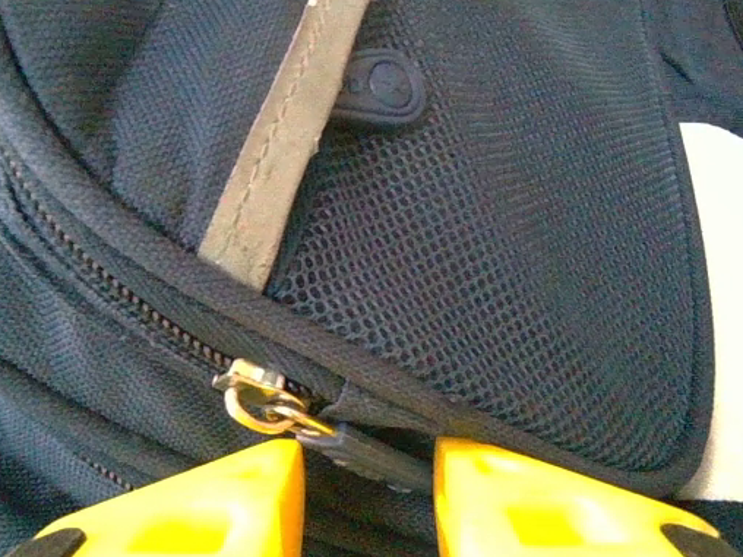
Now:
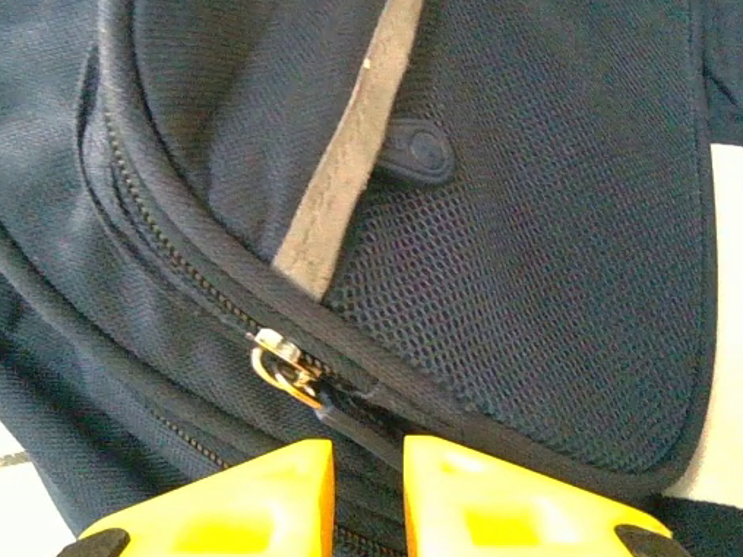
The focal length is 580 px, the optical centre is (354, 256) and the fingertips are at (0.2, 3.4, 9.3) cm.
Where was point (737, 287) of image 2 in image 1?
[726, 263]
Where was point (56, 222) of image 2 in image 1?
out of view
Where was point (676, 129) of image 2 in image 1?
[644, 107]
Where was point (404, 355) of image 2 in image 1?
[373, 348]
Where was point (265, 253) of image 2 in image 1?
[188, 240]
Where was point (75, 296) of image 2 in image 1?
out of view
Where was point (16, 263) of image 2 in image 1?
out of view
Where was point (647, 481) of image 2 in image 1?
[668, 478]
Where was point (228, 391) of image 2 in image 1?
[174, 425]
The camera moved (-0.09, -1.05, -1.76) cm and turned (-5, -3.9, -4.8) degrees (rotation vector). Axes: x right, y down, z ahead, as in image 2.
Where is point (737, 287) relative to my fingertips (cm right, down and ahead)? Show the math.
Match in image 1: (726, 263)
Lens distortion: small
Without the rotation = (726, 263) rotated by (5, 3.9, 4.8) degrees = (785, 246)
Shift in x = 785 - 737 = 48 px
Pixels from centre = 785 - 354 = 431 px
Depth = (focal length × move right - pixels from centre × move ahead) / shift = (580 × (-0.09) - 431 × (-1.76)) / 48 = (-52.2 - (-758.56)) / 48 = 706.36 / 48 = 14.7 cm
Right of the camera = (x - centre x) × depth / focal length = (737 - 354) × 14.7 / 580 = 9.7 cm
Down from the camera = (y - centre y) × depth / focal length = (287 - 256) × 14.7 / 580 = 0.8 cm
Offset = (right, down, depth) - fingertips = (9.7, 0.8, 14.7) - (0.2, 3.4, 9.3) = (9.5, -2.6, 5.4) cm
Between the fingers? no
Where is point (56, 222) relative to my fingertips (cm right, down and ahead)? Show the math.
Match in image 1: out of view, so can't triangulate
Estimated depth ≈ 10.5 cm
Right of the camera = (x - centre x) × depth / focal length = (56 - 354) × 10.5 / 580 = -5.4 cm
Down from the camera = (y - centre y) × depth / focal length = (222 - 256) × 10.5 / 580 = -0.6 cm
Offset = (right, down, depth) - fingertips = (-5.4, -0.6, 10.5) - (0.2, 3.4, 9.3) = (-5.6, -4.0, 1.2) cm
Between the fingers? no
